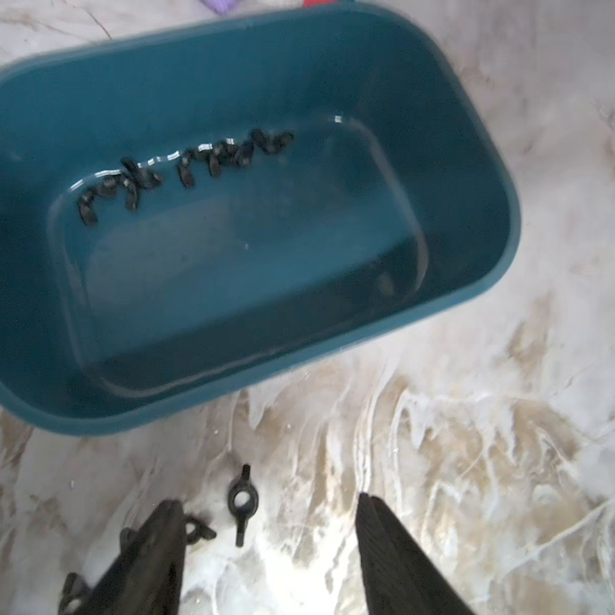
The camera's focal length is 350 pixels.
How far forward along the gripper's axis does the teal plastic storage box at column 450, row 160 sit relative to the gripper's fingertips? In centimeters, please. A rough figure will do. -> 14cm
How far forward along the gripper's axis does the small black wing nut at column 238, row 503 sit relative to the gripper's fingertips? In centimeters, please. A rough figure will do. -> 6cm
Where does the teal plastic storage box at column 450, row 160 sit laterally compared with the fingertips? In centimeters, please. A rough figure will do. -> Right: 9cm
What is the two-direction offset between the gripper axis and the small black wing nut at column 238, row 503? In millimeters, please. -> Left: 17mm, then down: 71mm
